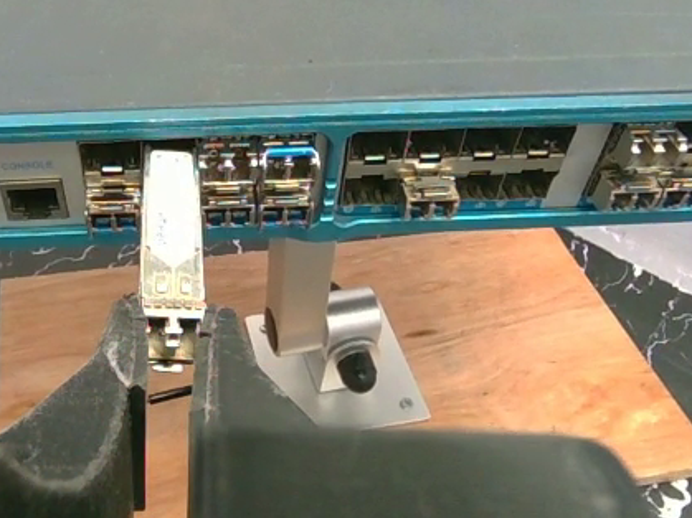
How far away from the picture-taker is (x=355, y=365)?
1.431ft

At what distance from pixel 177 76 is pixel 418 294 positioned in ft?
1.28

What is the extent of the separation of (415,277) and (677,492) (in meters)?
0.21

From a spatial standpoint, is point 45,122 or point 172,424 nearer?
point 172,424

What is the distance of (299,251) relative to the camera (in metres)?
0.37

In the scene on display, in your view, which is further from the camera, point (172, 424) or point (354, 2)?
point (354, 2)

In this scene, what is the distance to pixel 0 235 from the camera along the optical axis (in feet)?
0.59

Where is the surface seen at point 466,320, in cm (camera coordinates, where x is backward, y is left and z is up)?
(-53.6, -8.3, -4.4)

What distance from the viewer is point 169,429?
117 mm

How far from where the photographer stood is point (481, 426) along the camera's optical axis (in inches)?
18.78

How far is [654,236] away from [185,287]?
56.2 centimetres

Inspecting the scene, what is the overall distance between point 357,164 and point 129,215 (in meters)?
0.06

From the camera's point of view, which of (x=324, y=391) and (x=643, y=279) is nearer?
(x=324, y=391)

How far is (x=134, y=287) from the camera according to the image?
502 mm

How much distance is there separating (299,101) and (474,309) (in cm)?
39.4

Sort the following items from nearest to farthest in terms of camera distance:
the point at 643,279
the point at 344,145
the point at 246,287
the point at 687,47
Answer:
the point at 344,145, the point at 687,47, the point at 246,287, the point at 643,279

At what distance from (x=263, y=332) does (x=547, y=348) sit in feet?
0.65

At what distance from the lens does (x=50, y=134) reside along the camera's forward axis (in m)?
0.16

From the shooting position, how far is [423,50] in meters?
0.19

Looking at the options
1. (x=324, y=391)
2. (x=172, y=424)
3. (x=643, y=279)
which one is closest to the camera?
(x=172, y=424)

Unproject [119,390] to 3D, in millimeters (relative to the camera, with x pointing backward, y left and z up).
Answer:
(-92, 30, -17)

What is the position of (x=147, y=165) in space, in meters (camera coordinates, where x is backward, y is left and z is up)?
(-0.159, 0.045, 0.021)

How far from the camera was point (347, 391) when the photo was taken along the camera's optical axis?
1.553 feet
